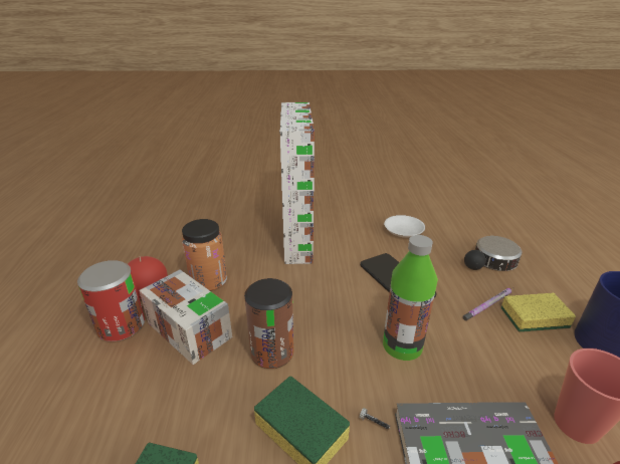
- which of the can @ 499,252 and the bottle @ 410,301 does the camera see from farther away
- the can
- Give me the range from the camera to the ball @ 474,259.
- 777 millimetres
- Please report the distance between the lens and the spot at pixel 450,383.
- 573 millimetres
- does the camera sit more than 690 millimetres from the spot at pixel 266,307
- no
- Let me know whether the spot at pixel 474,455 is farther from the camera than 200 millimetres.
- yes
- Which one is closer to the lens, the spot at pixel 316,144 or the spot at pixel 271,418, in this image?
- the spot at pixel 271,418
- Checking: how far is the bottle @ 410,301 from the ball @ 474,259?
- 295 millimetres
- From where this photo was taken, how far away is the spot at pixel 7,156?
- 1319 millimetres
